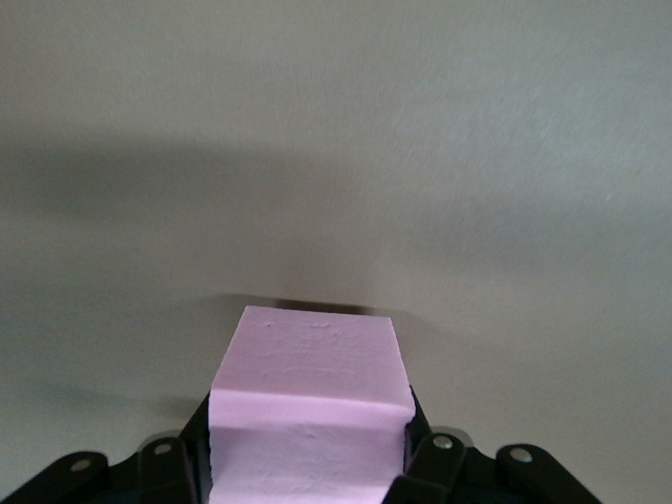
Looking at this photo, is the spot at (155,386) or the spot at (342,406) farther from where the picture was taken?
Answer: spot at (155,386)
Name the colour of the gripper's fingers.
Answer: Black.
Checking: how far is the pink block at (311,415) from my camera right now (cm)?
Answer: 11.9
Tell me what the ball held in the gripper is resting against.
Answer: It's a block, not a ball.
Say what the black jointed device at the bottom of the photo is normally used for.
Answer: It is a gripper, used for grasping and holding objects.
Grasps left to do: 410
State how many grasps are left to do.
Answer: There are 410 grasps left to do.
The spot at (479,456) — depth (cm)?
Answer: 11.3
